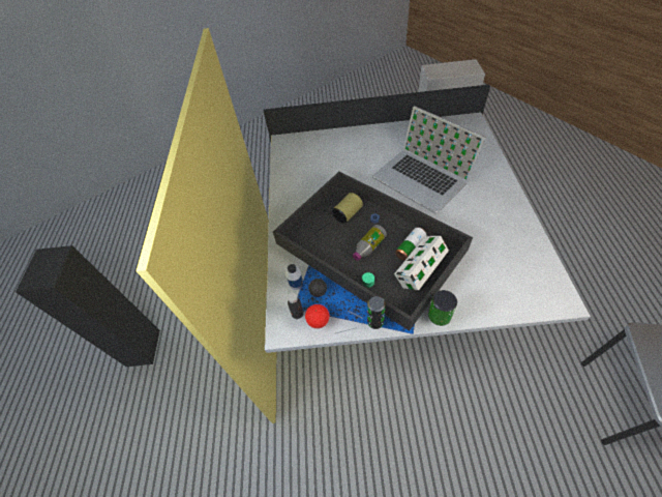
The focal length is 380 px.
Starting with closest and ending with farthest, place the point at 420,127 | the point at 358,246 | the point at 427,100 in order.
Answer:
the point at 358,246, the point at 420,127, the point at 427,100

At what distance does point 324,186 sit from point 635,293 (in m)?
2.042

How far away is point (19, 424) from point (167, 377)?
31.62 inches

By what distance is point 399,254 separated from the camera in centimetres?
135.5

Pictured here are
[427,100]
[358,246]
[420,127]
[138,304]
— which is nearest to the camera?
[358,246]

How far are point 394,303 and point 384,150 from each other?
0.798 meters

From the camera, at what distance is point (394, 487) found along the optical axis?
1765mm

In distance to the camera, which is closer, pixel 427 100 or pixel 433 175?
pixel 433 175

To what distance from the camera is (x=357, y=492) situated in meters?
1.764

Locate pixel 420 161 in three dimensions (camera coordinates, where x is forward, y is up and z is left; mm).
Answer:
(1674, 387, -396)

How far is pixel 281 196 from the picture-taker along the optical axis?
1.625 m

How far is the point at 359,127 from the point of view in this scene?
1.866 metres

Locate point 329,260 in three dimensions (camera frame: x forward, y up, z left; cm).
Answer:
(140.1, -4.4, 0.6)

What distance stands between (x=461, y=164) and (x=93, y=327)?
5.999 ft

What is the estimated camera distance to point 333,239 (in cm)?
145.7

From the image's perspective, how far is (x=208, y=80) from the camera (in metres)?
1.409

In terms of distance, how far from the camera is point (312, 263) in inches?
53.58

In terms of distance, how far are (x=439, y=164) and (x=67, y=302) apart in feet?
5.535

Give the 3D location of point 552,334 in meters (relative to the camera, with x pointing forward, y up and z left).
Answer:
(2.139, -0.488, -1.254)

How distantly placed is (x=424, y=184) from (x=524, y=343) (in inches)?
46.75

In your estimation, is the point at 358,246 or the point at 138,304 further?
the point at 138,304

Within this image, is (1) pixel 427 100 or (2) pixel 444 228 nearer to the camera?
(2) pixel 444 228

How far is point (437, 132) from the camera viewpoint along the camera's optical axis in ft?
5.131
